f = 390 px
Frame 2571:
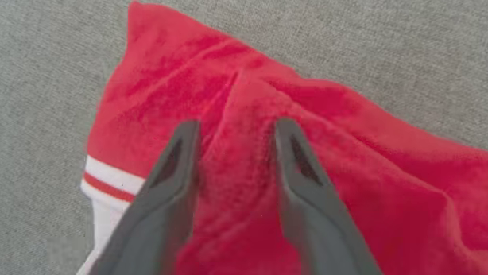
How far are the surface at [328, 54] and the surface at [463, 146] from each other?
58 mm
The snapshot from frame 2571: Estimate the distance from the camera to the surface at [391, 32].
141 mm
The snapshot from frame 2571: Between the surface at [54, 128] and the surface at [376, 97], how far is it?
141 mm
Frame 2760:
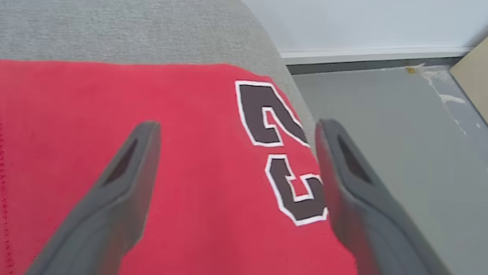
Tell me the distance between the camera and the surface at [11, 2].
261 mm
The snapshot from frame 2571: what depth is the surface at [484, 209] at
126 mm
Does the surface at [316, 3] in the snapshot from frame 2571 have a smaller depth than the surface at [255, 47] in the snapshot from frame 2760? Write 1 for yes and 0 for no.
1
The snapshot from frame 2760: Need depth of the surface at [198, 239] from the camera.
184 mm
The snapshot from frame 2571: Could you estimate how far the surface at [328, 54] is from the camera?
146 mm
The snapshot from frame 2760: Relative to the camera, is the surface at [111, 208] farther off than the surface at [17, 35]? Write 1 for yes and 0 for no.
0
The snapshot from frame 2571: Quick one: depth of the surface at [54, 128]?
179 mm
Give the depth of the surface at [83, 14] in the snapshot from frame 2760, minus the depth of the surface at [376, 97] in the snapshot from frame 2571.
141 mm
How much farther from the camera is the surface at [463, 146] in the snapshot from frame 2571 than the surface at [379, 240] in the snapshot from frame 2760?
57 mm
